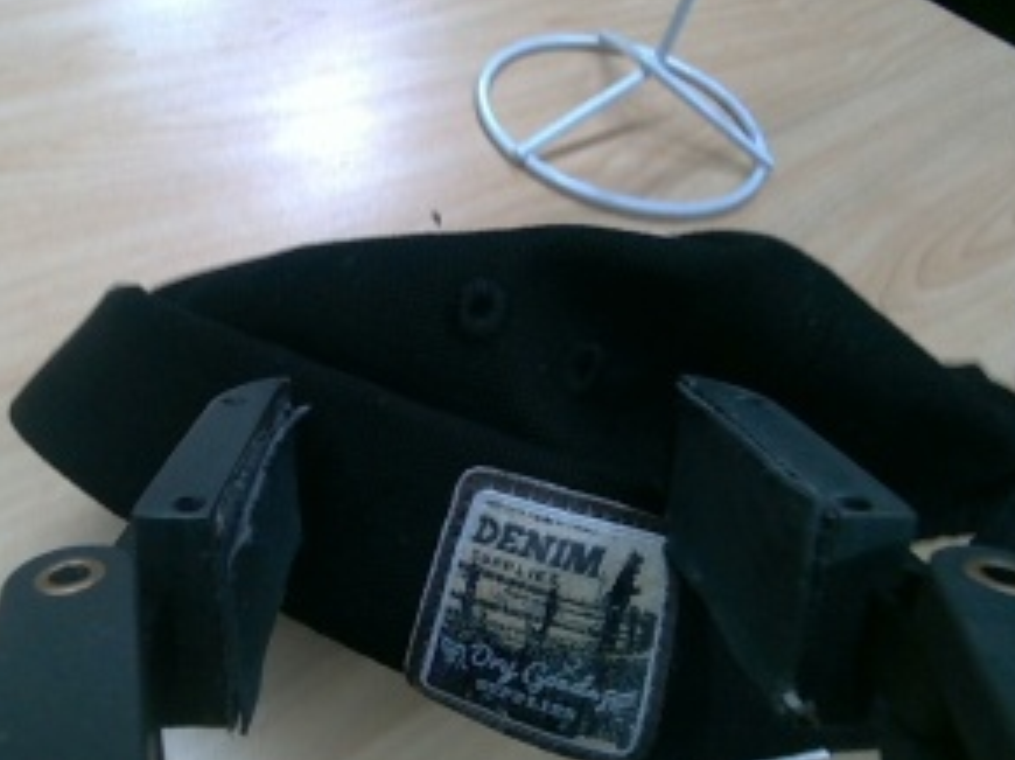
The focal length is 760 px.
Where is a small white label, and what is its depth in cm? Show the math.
Location: (540, 649)
Edges: (518, 737), (587, 495)
Size in pixels = √((587 − 518)² + (737 − 495)²) = 252 px
True size ≈ 3.2 cm
Distance from the camera = focal length × true size / size in pixels = 760 × 3.2 / 252 = 9.7 cm
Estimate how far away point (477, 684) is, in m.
0.100
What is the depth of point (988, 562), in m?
0.066
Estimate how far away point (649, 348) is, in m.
0.116
